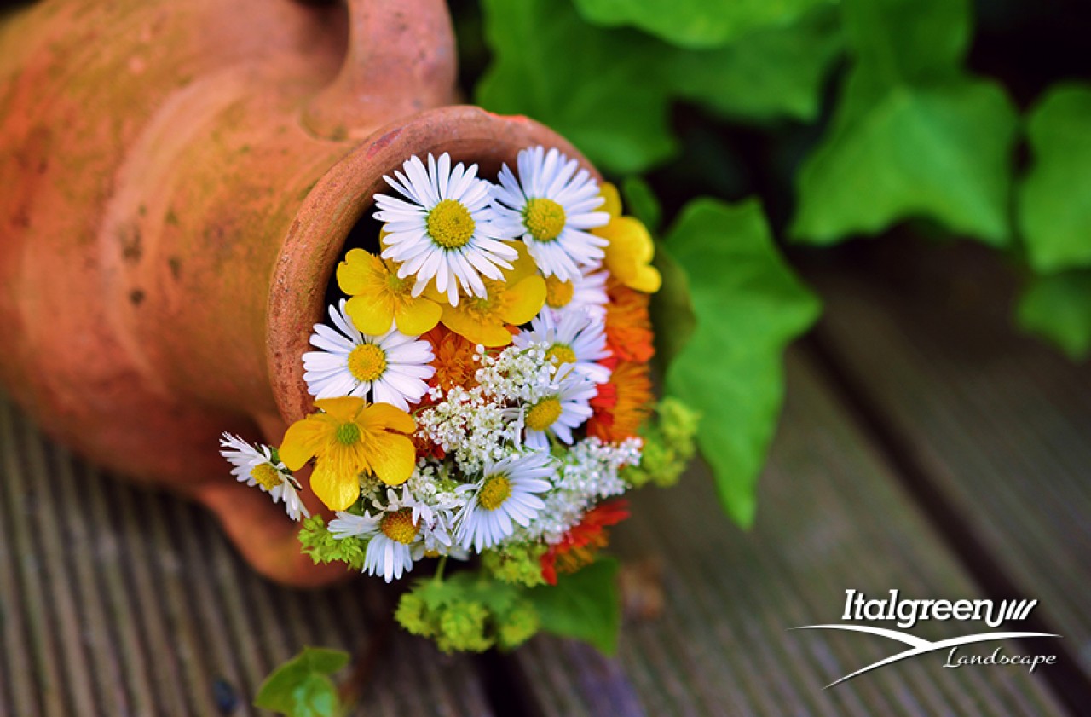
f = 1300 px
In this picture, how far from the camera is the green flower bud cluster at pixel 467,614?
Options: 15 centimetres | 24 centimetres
24 centimetres
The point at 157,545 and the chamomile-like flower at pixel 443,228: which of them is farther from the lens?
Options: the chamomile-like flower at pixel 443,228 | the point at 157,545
the point at 157,545
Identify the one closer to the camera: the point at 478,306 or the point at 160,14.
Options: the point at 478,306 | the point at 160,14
the point at 478,306
